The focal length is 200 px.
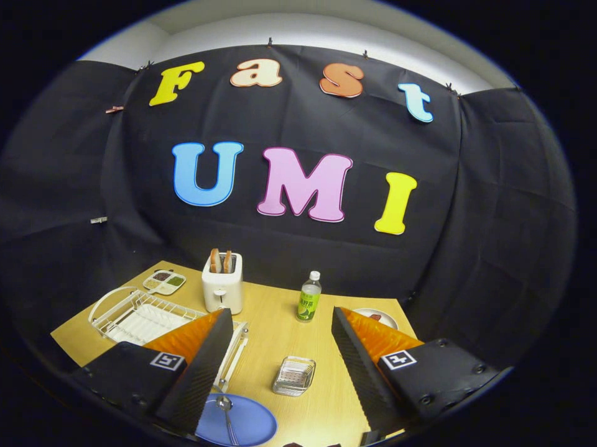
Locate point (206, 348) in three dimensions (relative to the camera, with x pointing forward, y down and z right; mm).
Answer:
(78, 74, -47)

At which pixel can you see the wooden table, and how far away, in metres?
(268,338), 0.492 metres

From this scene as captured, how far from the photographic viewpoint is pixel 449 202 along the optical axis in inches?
31.34

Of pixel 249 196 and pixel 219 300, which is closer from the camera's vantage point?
pixel 219 300

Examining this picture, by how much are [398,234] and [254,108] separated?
34.06 inches

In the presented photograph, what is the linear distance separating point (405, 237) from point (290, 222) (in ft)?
1.710

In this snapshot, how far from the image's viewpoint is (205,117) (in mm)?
691

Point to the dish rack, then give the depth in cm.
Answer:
[140,316], 42.1 cm

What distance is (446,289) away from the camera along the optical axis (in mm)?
766

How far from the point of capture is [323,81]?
657 mm

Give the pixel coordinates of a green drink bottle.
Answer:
(309, 297)

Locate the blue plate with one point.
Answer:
(246, 423)

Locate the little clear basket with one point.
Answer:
(294, 375)

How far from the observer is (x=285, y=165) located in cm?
75.4

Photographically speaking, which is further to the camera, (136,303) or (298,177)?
(298,177)

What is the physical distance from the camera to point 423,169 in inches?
29.83

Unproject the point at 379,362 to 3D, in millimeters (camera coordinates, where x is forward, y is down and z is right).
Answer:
(66, 72, 38)

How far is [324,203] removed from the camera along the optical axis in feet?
2.591

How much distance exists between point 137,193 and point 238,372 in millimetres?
985

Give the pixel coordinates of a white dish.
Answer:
[384,318]

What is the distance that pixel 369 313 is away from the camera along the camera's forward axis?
0.628 m

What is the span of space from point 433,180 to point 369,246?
469 millimetres
